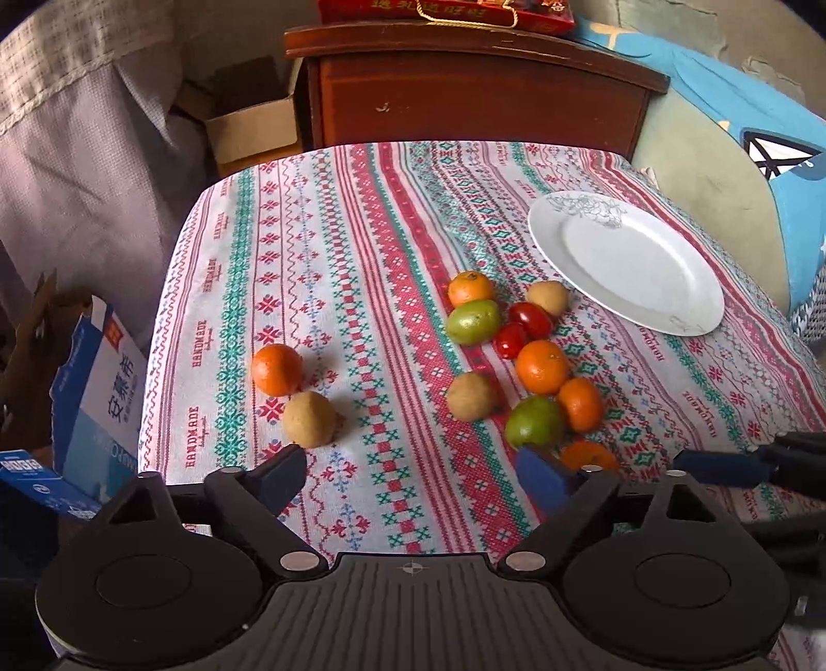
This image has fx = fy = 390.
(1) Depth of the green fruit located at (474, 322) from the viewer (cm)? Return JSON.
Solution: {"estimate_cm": 23.4}
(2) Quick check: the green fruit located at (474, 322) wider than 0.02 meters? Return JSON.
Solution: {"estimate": true}
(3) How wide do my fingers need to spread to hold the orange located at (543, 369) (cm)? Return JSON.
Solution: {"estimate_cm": 3.1}
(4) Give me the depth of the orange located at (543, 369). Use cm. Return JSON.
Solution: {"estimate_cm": 21.6}
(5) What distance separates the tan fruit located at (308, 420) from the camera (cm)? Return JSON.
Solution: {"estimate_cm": 18.8}
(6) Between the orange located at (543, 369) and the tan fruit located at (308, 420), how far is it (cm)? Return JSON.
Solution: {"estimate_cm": 13.4}
